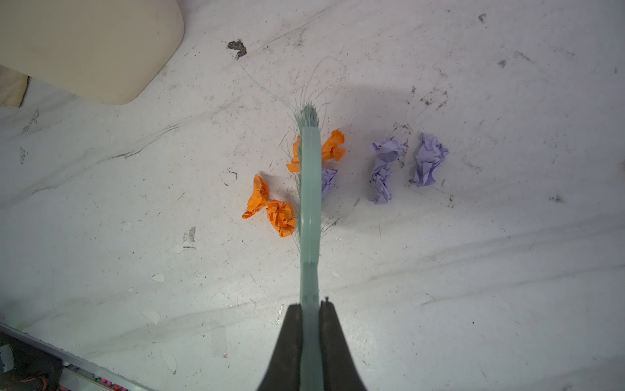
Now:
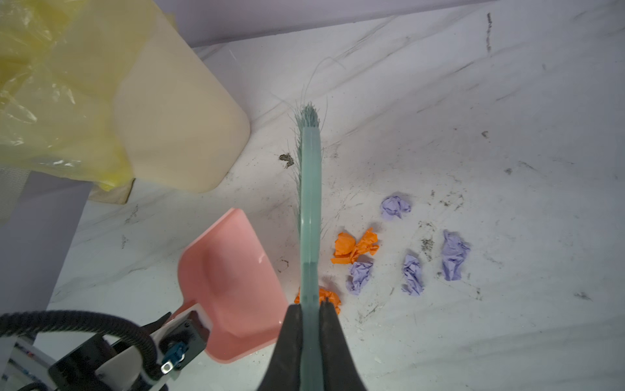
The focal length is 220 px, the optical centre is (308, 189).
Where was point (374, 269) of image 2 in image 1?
[339, 178]
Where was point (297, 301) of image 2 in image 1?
[246, 216]
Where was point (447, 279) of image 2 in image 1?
[420, 184]
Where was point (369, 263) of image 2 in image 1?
[333, 170]
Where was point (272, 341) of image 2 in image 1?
[207, 252]
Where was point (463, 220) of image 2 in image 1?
[444, 121]
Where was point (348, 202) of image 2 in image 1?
[312, 102]
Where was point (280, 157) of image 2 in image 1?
[229, 45]
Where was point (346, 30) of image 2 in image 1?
out of view
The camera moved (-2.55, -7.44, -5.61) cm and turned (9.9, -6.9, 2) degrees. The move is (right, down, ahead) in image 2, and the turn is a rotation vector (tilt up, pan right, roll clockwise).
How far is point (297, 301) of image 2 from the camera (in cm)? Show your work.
In image 1: (246, 216)
Lens distortion: small, but non-square pixels can throw off triangulation
Estimated depth ≈ 32.1 cm
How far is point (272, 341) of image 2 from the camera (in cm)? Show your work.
In image 1: (207, 252)
Lens distortion: small, but non-square pixels can throw off triangulation
Estimated depth ≈ 25.9 cm
